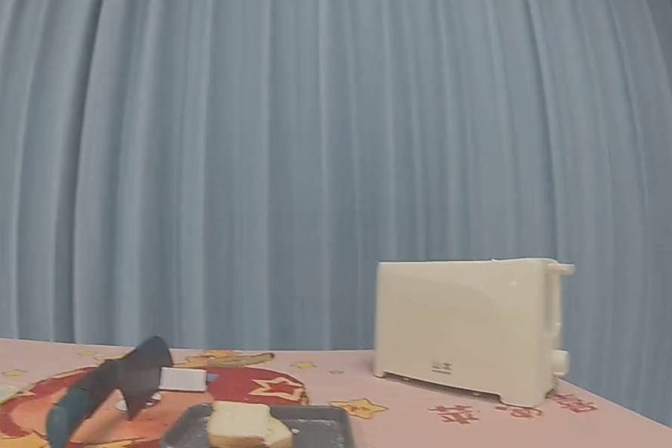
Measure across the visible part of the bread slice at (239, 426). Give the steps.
True size ≈ 5.0 cm
Endpoints: (207, 423), (270, 429)
Size in pixels = sqrt((270 - 207)^2 + (429 - 423)^2) = 63 px
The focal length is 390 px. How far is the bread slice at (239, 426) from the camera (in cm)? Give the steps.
Depth = focal length * true size / size in pixels = 390 * 5.0 / 63 = 31.0 cm
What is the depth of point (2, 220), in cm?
122.3
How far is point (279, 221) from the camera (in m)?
1.191
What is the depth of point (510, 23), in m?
1.158
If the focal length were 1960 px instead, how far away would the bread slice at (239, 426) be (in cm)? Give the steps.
Depth = focal length * true size / size in pixels = 1960 * 5.0 / 63 = 155.6 cm
